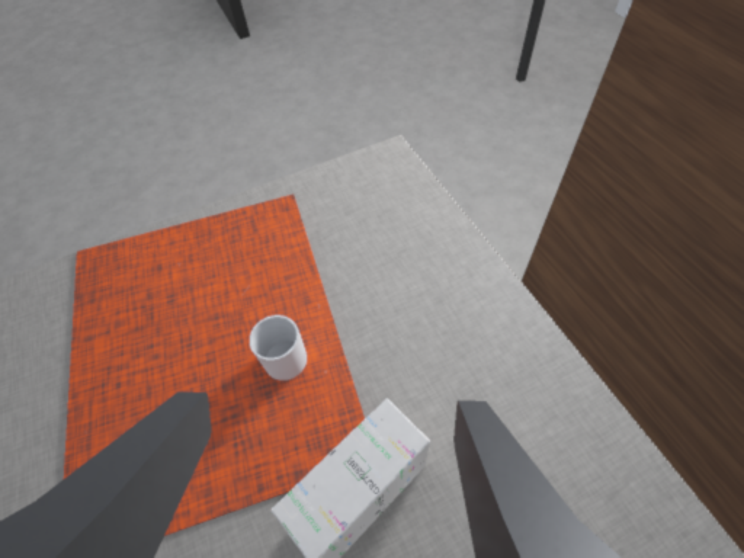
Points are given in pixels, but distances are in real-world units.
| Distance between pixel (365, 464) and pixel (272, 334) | 13.6 centimeters |
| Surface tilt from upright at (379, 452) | 90 deg |
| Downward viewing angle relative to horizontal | 56 deg |
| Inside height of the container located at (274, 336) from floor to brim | 3.8 centimeters |
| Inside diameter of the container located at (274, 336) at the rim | 3.2 centimeters |
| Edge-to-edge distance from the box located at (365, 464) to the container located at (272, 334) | 7.6 centimeters |
